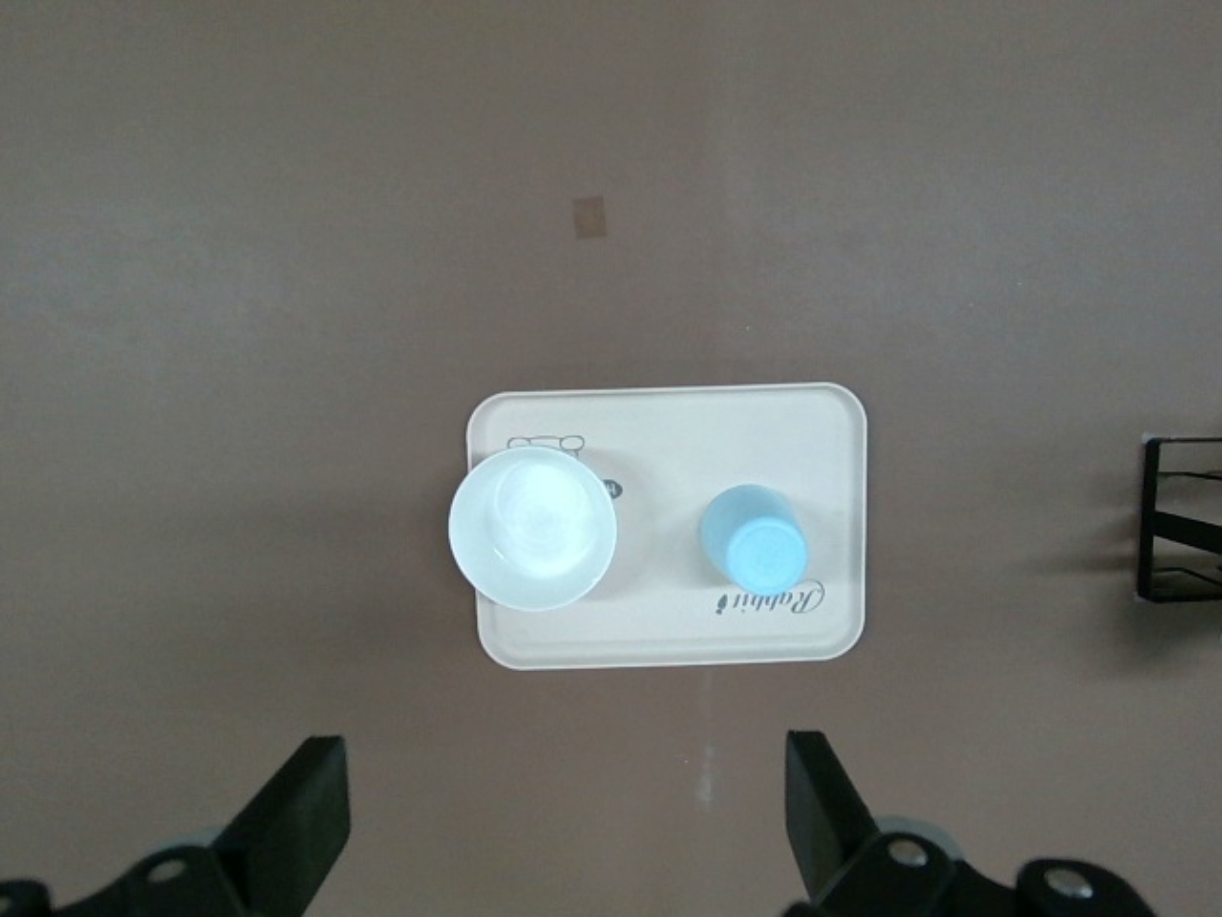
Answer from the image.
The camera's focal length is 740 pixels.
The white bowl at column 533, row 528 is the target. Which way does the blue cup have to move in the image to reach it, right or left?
left
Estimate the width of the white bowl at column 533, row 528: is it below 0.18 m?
yes
